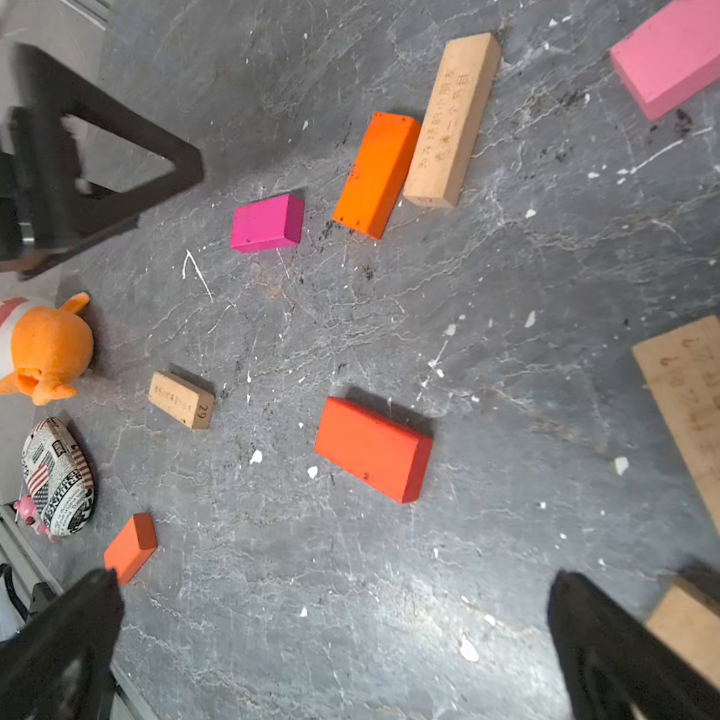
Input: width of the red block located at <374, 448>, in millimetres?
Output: 32 millimetres.
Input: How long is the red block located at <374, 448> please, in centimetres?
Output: 6.1 centimetres.
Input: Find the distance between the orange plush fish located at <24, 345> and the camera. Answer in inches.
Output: 18.5 inches.
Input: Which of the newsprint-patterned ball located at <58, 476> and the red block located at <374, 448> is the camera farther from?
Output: The newsprint-patterned ball.
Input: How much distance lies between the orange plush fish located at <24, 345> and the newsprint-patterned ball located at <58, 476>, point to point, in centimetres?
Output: 13.5 centimetres.
